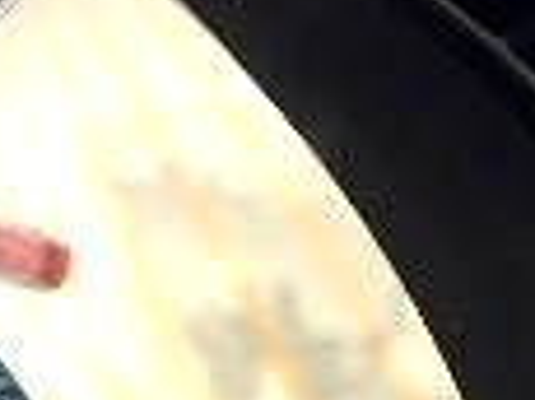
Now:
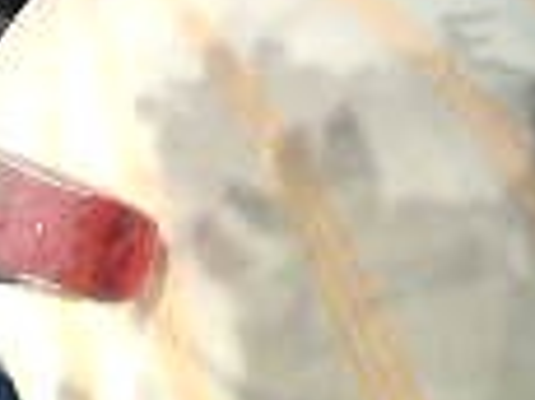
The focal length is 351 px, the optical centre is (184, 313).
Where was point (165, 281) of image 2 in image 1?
[73, 275]
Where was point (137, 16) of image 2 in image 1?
[51, 113]
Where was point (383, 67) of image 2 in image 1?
[164, 178]
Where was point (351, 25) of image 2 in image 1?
[155, 152]
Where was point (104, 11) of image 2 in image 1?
[28, 98]
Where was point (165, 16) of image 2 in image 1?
[68, 121]
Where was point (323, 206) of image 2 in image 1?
[134, 242]
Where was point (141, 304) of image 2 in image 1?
[63, 287]
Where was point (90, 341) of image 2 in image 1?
[37, 308]
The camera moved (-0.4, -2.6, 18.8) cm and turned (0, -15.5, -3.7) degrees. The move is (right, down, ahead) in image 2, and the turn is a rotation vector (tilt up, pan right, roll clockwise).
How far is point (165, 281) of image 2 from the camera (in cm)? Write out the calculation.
In image 1: (73, 275)
Lens distortion: small
Corrected for the turn = (73, 275) rotated by (0, 15.5, 3.7) degrees = (174, 273)
Disparity in x = 174 - 165 = 9 px, too small to triangulate
Depth by eye ≈ 14.9 cm
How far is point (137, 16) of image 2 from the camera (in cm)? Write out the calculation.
In image 1: (51, 113)
Lens distortion: too large to triangulate
Depth by eye ≈ 20.9 cm
